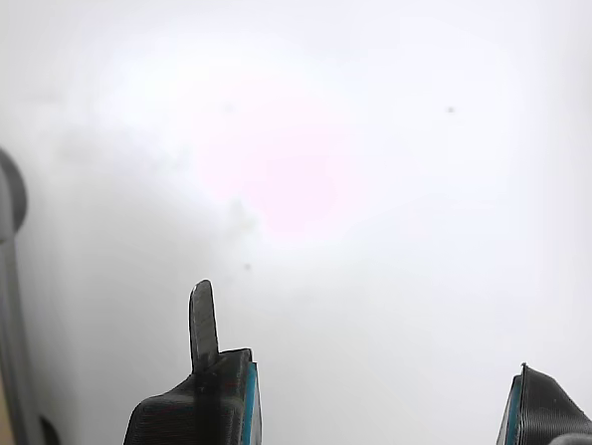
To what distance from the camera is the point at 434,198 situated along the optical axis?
33.0 cm

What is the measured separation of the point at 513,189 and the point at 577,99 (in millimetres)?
69

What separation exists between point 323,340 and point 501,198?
117mm

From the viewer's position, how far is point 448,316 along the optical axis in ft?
1.104

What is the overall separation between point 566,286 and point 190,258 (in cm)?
20.5

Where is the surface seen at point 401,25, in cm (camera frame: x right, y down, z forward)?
(5.1, -9.6, 31.9)

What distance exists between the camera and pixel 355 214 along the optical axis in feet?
1.050

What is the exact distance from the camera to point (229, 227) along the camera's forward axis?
12.03 inches

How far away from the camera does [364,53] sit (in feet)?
1.034

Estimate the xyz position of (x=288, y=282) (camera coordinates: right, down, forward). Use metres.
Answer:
(-0.004, 0.027, 0.314)

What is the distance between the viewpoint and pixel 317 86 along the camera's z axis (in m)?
0.311

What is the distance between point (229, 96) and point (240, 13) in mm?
39

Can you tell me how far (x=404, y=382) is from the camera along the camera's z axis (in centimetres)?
33.3

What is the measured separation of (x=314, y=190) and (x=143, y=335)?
10.2 centimetres

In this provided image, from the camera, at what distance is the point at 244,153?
0.999 ft

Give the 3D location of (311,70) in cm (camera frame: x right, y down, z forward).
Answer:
(0.7, -7.0, 30.9)

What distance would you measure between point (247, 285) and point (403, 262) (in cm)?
7.6

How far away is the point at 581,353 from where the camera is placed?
1.186 ft
